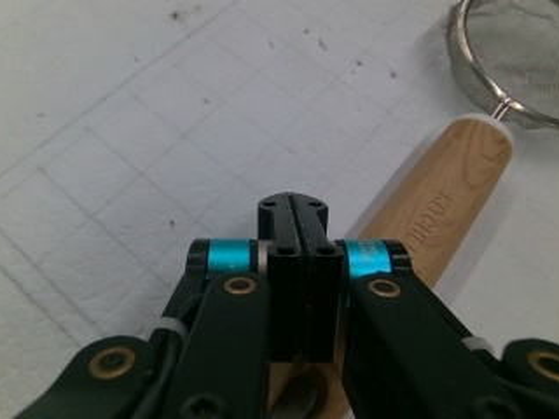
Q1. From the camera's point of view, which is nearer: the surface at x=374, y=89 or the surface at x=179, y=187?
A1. The surface at x=179, y=187

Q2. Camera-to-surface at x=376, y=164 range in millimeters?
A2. 135 millimetres

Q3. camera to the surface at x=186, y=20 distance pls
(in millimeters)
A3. 150 millimetres

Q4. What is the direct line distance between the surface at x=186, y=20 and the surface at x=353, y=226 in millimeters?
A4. 105 millimetres

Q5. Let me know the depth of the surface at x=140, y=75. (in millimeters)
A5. 135 millimetres

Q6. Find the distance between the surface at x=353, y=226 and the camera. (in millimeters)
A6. 123 millimetres

